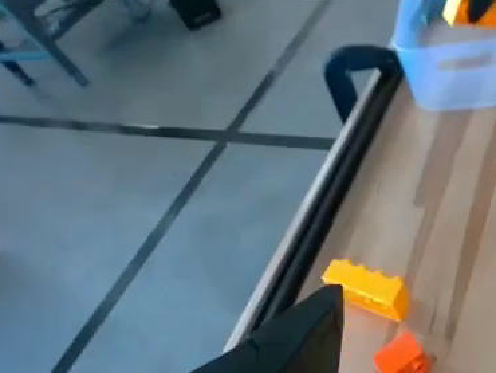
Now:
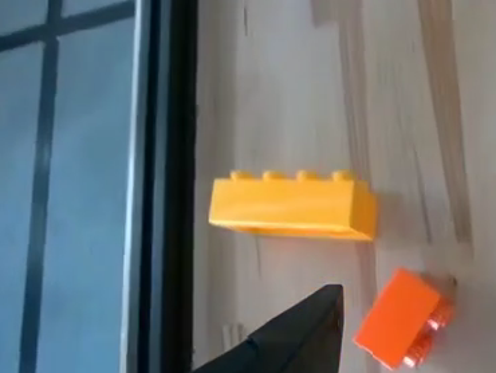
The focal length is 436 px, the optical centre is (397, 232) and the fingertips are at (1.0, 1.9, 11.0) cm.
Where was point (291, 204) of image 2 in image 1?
[368, 283]
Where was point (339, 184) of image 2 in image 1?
[396, 282]
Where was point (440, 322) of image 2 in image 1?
[419, 367]
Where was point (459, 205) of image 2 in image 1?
[452, 320]
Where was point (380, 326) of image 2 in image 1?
[387, 355]
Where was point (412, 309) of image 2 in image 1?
[406, 352]
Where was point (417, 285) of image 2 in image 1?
[413, 342]
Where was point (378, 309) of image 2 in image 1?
[389, 347]
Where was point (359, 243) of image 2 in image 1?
[392, 321]
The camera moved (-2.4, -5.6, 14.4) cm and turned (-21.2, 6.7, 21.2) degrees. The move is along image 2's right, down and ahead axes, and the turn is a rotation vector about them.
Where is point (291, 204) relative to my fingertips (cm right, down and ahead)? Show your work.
Same point in image 1: (368, 283)
Lens distortion: small
With the camera's turn undone = (368, 283) rotated by (21.2, -6.7, -21.2) degrees = (306, 139)
Shift in y = 139 − 204 = -65 px
Pixels from centre = 139 − 232 = -93 px
Depth = (focal length × move down − pixels from centre × move ahead) ÷ shift = (436 × (-5.6) − (-93) × 14.4) ÷ (-65) = (-2441.6 − (-1339.2)) ÷ (-65) = -1102.4 ÷ (-65) = 17.0 cm
Right of the camera = (x − centre x) × depth ÷ focal length = (291 − 397) × 17.0 ÷ 436 = -4.1 cm
Down from the camera = (y − centre y) × depth ÷ focal length = (204 − 232) × 17.0 ÷ 436 = -1.1 cm
From the fingertips = (right, down, depth) − fingertips = (-4.1, -1.1, 17.0) − (1.0, 1.9, 11.0) = (-5.1, -3.0, 6.0) cm
Would the fingertips close on that exact spot? no
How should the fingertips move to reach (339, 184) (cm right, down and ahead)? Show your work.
Same point in image 1: (396, 282)
Lens distortion: small
With the camera's turn undone = (396, 282) rotated by (21.2, -6.7, -21.2) degrees = (333, 128)
Shift in y = 128 − 184 = -56 px
Pixels from centre = 128 − 232 = -104 px
Depth = (focal length × move down − pixels from centre × move ahead) ÷ shift = (436 × (-5.6) − (-104) × 14.4) ÷ (-56) = (-2441.6 − (-1497.6)) ÷ (-56) = -944 ÷ (-56) = 16.9 cm
Right of the camera = (x − centre x) × depth ÷ focal length = (339 − 397) × 16.9 ÷ 436 = -2.2 cm
Down from the camera = (y − centre y) × depth ÷ focal length = (184 − 232) × 16.9 ÷ 436 = -1.9 cm
From the fingertips = (right, down, depth) − fingertips = (-2.2, -1.9, 16.9) − (1.0, 1.9, 11.0) = (-3.2, -3.8, 5.9) cm
Would the fingertips close on that exact spot? no
